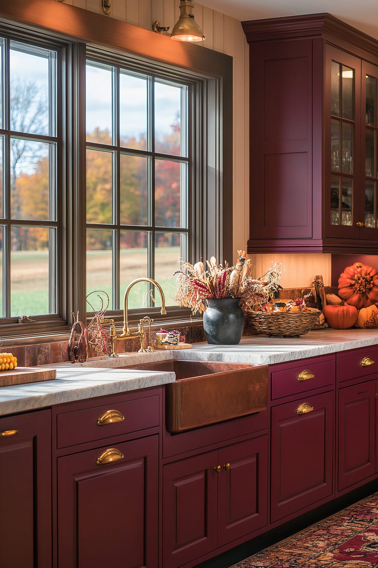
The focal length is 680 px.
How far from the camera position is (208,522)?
2.75 metres

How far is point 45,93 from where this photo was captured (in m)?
3.05

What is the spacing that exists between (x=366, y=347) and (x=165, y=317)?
1147 mm

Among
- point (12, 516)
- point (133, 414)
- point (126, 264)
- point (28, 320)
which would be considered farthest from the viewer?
point (126, 264)

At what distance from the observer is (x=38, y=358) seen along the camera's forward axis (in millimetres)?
2820

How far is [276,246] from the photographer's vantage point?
4.04 m

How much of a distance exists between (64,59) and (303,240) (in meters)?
1.71

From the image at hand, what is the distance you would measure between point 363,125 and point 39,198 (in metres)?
2.31

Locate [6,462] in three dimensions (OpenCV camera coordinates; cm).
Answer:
(-54, 53, 202)

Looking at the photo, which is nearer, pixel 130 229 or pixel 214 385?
pixel 214 385

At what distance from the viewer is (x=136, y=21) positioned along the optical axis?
11.0 ft

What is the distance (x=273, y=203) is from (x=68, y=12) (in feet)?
5.45

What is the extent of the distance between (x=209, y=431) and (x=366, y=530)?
120 centimetres

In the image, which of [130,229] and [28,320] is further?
[130,229]

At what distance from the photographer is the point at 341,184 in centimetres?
415

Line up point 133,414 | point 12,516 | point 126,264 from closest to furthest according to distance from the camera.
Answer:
point 12,516
point 133,414
point 126,264

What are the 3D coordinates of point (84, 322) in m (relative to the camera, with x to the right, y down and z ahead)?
(-0.48, 0.17, 3.09)

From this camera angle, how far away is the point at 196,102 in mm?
3844

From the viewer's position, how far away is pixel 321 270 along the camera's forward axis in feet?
15.6

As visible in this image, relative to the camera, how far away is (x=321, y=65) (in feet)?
12.8

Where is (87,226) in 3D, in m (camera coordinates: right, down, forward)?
(-0.48, -0.27, 3.21)

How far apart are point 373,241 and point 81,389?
285cm

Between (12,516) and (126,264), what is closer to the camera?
(12,516)
